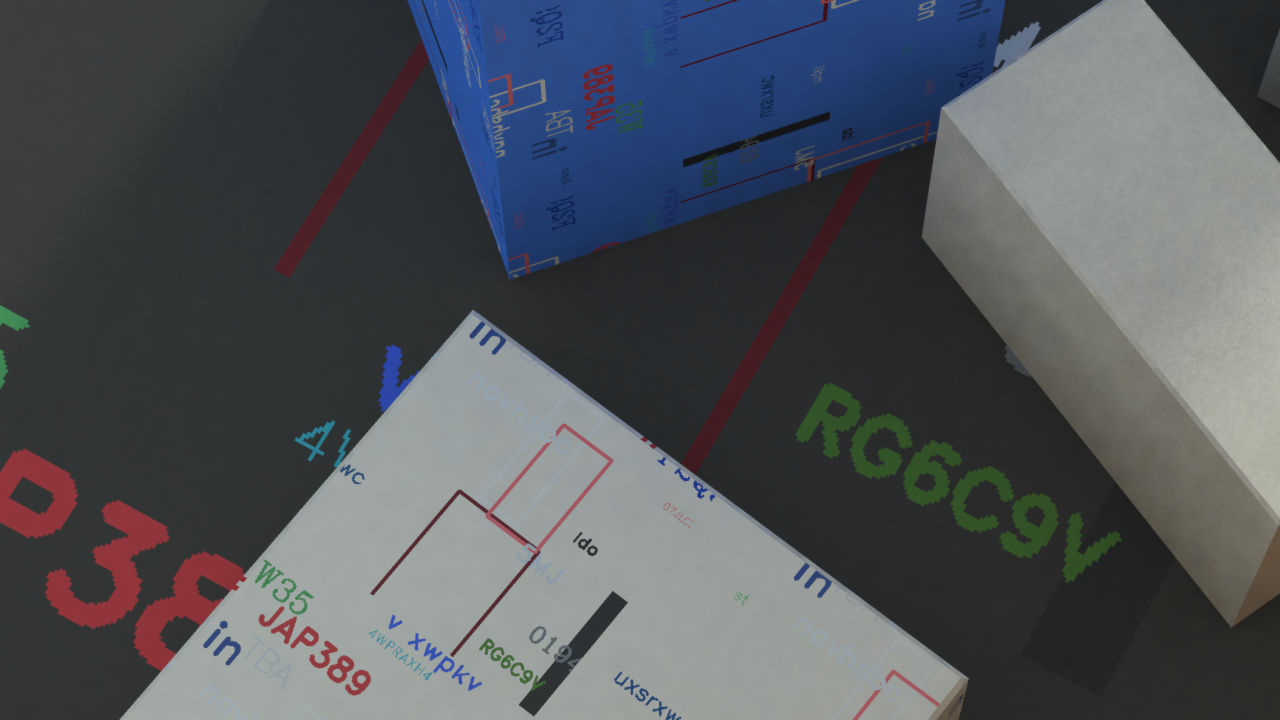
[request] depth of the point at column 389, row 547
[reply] about 51.9 cm
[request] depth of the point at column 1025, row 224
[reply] about 51.7 cm
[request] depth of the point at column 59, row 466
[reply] about 55.1 cm
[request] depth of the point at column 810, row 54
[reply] about 52.3 cm
